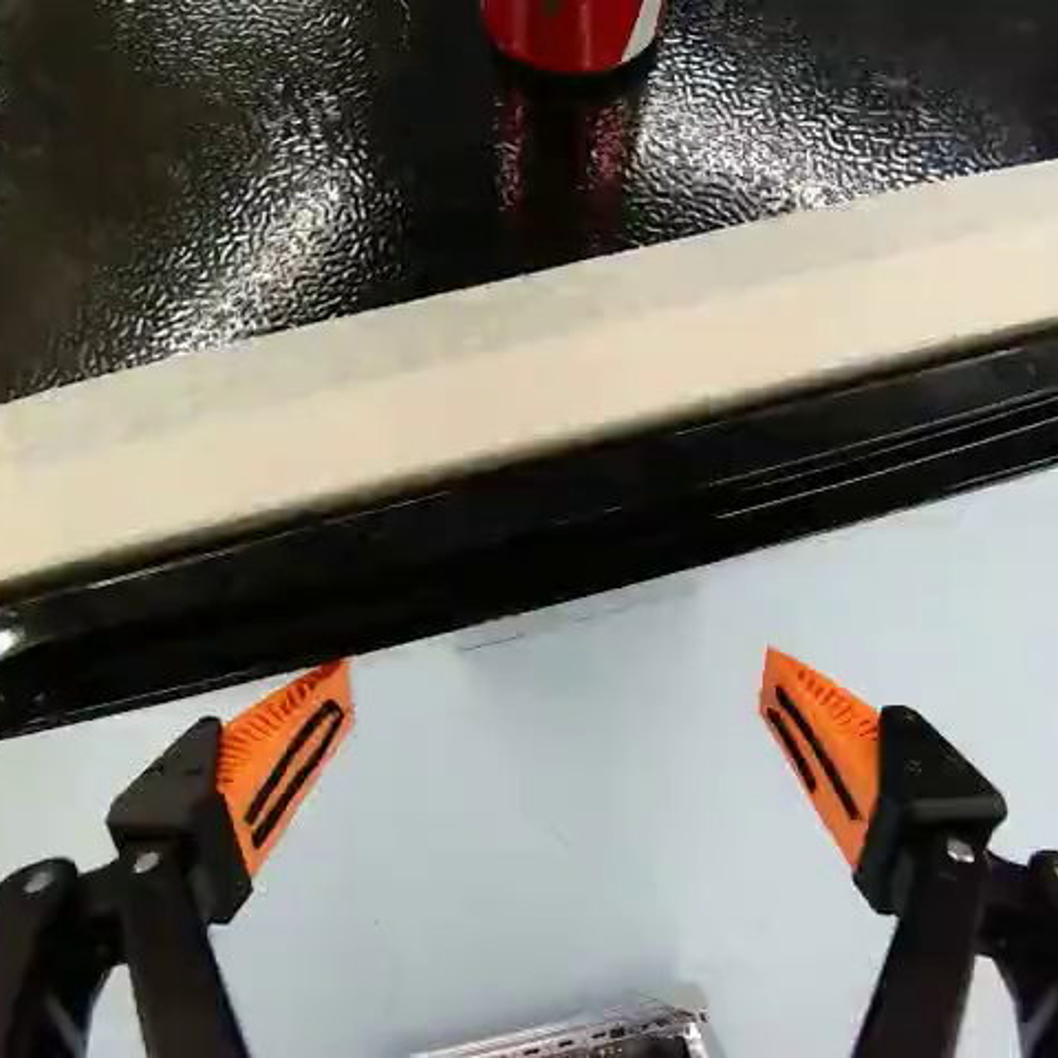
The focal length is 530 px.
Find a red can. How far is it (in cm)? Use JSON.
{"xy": [549, 34], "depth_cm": 15.3}
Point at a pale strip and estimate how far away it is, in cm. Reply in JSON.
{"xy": [256, 430], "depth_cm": 14.0}
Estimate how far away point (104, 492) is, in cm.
13.7
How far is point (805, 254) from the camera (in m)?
0.150
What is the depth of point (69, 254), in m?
0.151
